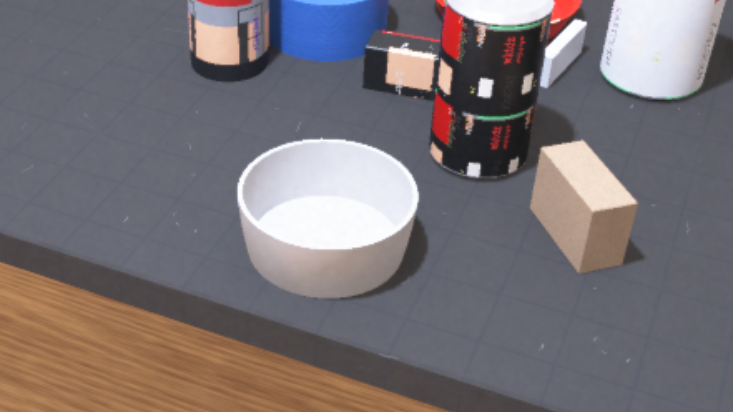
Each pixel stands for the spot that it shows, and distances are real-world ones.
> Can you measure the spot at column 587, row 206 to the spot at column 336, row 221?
15.3 centimetres.
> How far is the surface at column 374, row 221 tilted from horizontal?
1°.
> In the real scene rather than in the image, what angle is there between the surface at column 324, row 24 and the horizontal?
90°.
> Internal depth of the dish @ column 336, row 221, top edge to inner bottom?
3.9 centimetres.
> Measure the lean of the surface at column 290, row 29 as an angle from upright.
0°.
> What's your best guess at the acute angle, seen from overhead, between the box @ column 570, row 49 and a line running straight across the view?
59°.
